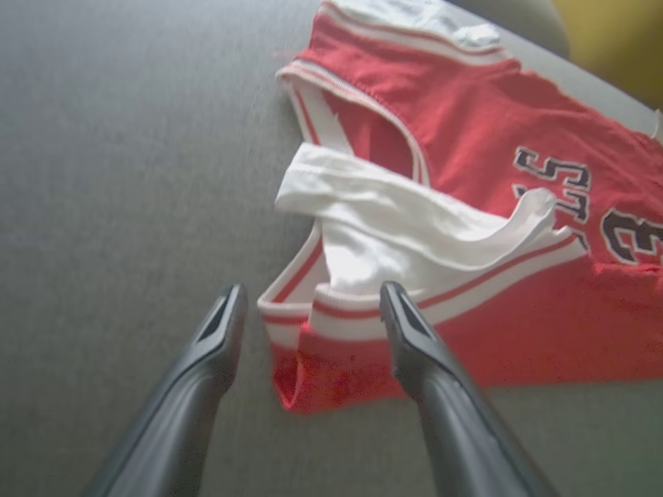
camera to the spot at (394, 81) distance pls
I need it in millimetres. Roughly 207 mm.
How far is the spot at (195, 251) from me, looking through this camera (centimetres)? The depth is 13.6 cm.
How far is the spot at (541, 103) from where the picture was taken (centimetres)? Its depth is about 26.6 cm.
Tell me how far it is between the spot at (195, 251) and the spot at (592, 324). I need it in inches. Roughly 8.5 in in a straight line.
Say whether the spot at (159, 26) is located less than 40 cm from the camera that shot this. Yes
